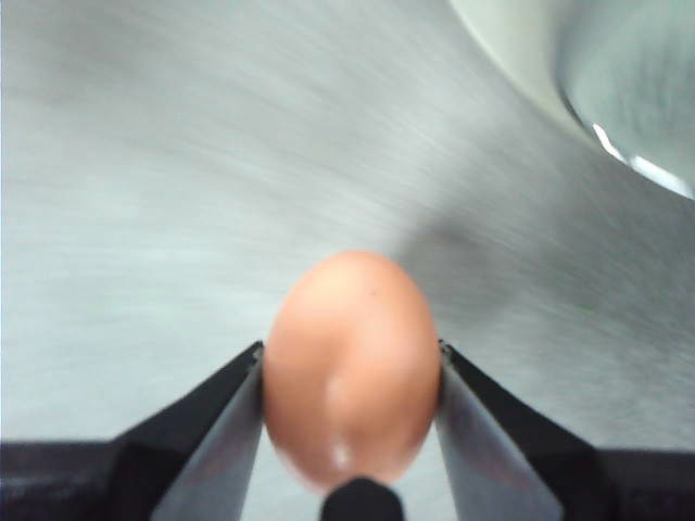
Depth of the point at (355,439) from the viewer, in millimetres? 95 mm
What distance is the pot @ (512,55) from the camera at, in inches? 7.2 in
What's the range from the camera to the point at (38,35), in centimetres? 21.7 cm
